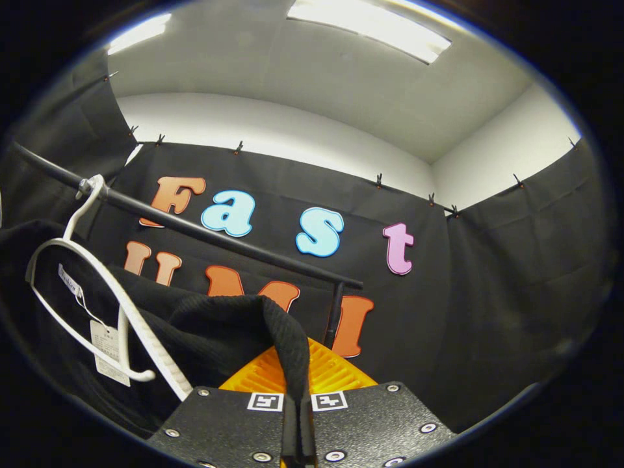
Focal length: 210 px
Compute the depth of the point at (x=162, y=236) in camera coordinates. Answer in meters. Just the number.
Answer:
0.78
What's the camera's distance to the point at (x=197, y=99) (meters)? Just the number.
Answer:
1.37
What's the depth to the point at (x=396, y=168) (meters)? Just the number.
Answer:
1.74
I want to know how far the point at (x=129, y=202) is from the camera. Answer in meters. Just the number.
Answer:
0.17
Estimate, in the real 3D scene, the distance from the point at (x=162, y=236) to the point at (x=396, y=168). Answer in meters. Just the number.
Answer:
1.90
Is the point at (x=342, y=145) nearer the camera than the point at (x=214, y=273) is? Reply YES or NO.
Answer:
NO
